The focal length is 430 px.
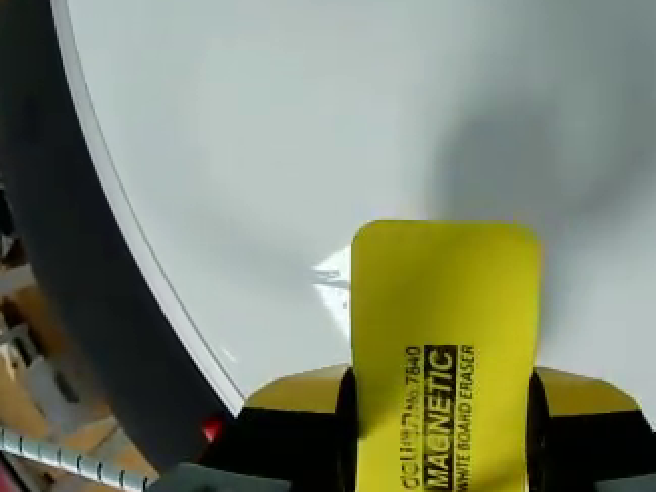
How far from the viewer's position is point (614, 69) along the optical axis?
0.133 metres

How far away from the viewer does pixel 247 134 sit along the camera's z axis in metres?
0.196

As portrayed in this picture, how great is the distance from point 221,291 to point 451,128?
0.144 m

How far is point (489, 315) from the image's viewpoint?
9.5 centimetres

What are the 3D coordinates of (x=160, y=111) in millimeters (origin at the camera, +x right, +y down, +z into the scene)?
(-94, -67, 211)

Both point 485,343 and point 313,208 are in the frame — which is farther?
point 313,208

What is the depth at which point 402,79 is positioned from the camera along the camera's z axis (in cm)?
16.6

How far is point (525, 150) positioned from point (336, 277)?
102 mm

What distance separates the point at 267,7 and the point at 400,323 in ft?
0.517

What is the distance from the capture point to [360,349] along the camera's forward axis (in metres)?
0.103

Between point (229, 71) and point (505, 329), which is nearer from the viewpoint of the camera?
point (505, 329)

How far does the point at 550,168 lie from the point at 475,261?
88 mm

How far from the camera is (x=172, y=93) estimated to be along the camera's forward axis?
0.675 ft

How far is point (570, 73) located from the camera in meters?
0.141

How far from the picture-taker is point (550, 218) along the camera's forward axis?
0.160 m

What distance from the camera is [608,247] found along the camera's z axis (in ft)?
0.505

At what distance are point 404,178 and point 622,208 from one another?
0.096m

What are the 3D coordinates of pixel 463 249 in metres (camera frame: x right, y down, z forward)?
(0.032, 0.001, 0.097)

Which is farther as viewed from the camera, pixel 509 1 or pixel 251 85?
pixel 251 85

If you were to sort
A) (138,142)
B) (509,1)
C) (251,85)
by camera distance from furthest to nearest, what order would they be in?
(138,142) → (251,85) → (509,1)

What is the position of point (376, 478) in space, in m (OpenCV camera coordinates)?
(0.009, 0.063, 0.103)

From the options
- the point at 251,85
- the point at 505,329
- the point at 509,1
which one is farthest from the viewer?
the point at 251,85

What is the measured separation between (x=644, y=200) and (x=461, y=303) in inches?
4.57
